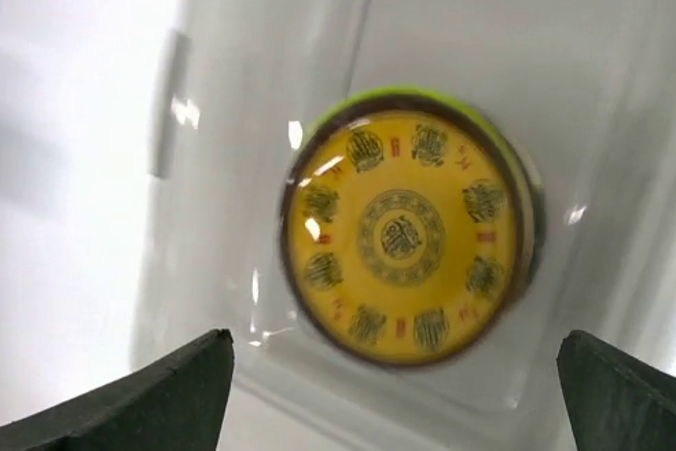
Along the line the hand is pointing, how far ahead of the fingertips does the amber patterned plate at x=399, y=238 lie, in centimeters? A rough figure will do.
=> roughly 13 cm
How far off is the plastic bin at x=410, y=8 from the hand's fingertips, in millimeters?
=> roughly 292 mm
